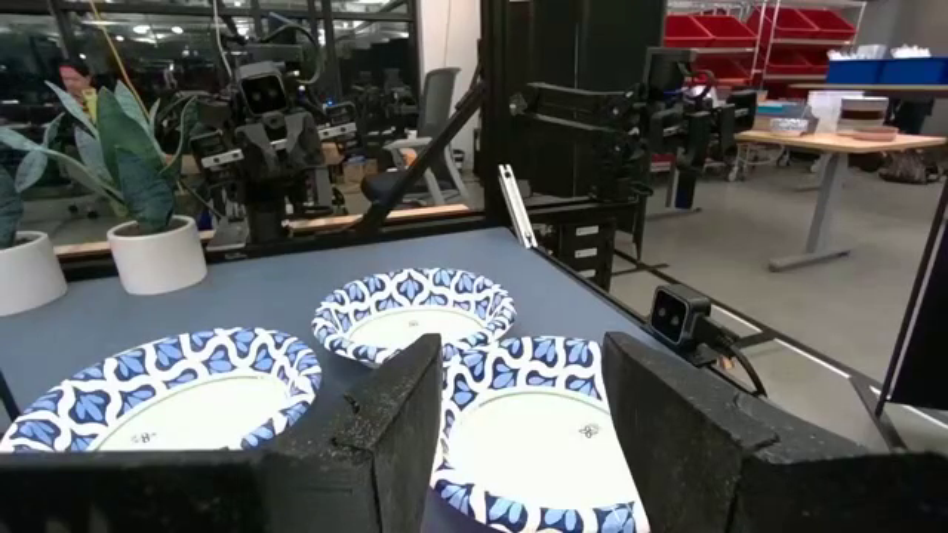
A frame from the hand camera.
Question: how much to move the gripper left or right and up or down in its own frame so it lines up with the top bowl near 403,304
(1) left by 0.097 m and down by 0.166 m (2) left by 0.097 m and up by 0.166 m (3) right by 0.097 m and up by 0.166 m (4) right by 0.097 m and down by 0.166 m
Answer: 1

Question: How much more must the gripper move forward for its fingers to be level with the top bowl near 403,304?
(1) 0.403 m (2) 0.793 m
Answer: 1

